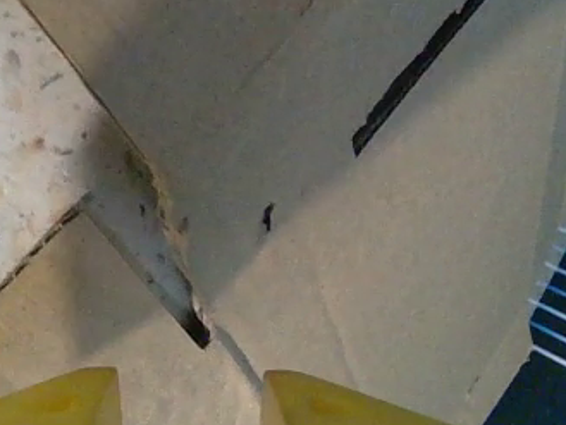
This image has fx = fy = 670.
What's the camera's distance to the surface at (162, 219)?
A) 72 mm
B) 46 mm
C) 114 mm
C
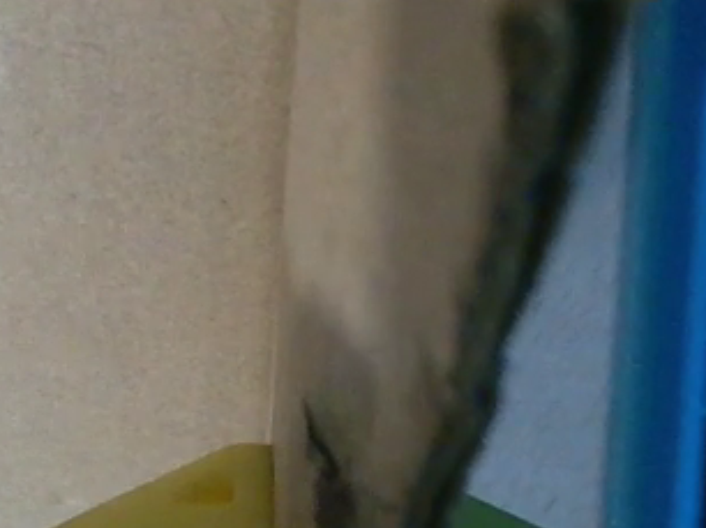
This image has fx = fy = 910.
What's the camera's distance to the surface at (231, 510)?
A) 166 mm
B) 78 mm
B
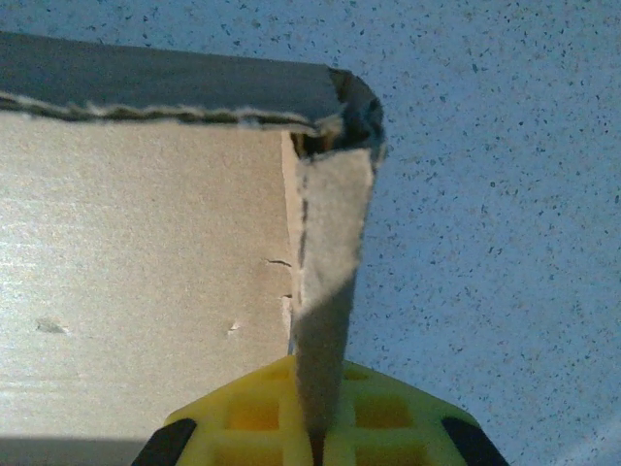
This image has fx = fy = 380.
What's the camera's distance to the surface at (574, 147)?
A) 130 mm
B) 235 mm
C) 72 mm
B
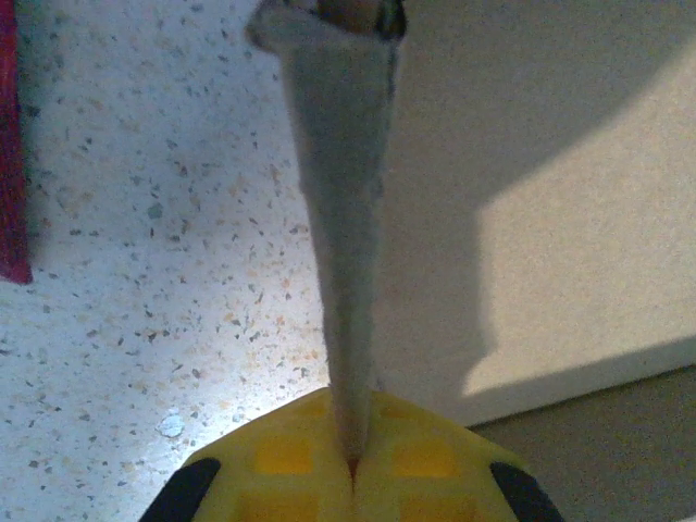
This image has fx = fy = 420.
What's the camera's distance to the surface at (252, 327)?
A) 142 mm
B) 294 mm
A
